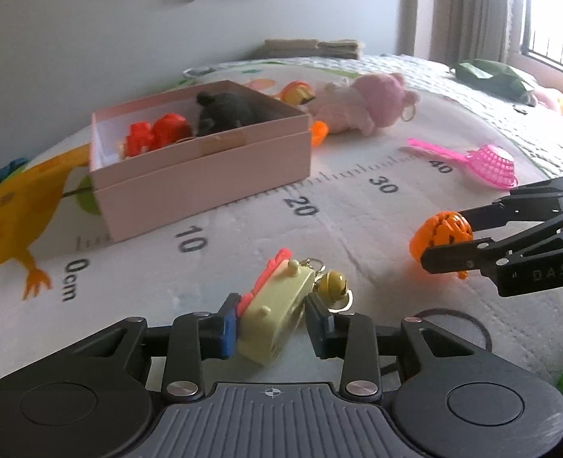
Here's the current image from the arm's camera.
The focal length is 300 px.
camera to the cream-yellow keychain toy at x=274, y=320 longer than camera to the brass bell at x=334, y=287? no
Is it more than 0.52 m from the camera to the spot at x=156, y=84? yes
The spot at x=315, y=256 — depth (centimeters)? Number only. 22.0
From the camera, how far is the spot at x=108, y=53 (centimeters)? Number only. 83.8
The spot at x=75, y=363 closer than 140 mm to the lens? yes
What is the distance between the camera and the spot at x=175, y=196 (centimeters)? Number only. 23.6
